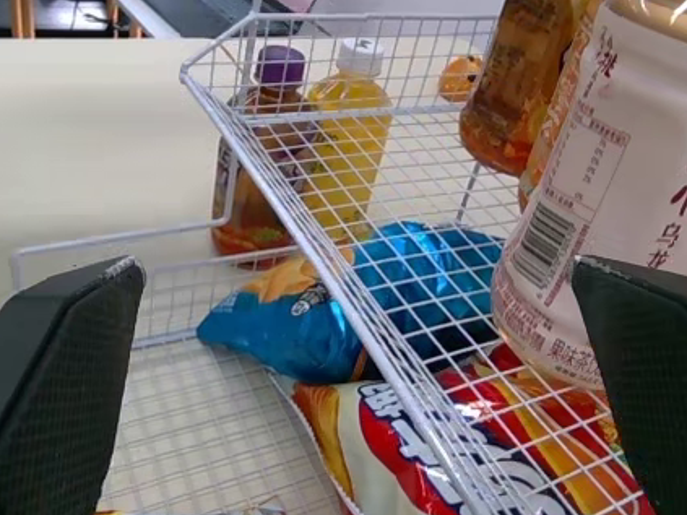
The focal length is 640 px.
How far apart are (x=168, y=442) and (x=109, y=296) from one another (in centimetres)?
26.6

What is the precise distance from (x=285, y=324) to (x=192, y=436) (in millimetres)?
87

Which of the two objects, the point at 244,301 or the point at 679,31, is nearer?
the point at 679,31

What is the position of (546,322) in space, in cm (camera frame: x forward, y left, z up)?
(20.2, -6.3, -2.0)

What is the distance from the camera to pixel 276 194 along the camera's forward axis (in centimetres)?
21.9

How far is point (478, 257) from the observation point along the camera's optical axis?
35.2cm

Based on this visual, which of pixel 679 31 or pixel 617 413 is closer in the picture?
pixel 617 413

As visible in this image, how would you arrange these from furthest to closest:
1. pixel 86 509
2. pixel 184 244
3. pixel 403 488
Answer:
pixel 184 244, pixel 403 488, pixel 86 509

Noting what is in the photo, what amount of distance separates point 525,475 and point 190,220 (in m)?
0.312

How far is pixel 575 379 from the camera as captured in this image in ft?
0.679

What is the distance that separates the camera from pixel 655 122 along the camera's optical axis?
0.163m

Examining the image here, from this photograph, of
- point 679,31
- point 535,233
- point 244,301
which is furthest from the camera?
point 244,301

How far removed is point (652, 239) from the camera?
178 millimetres

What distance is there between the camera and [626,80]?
0.165 meters

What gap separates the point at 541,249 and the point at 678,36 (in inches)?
2.79

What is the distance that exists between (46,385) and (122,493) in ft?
0.878

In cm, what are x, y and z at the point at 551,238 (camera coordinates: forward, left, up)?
(19.6, -6.3, 0.6)

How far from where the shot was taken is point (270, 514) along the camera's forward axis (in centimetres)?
27.2

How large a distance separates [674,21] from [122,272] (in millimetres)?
144

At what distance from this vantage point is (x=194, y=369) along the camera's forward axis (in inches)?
14.47

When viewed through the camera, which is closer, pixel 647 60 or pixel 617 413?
pixel 617 413

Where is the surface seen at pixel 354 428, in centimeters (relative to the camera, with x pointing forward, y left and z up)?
(27.9, -0.5, -7.3)

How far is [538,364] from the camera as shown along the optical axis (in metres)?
0.213
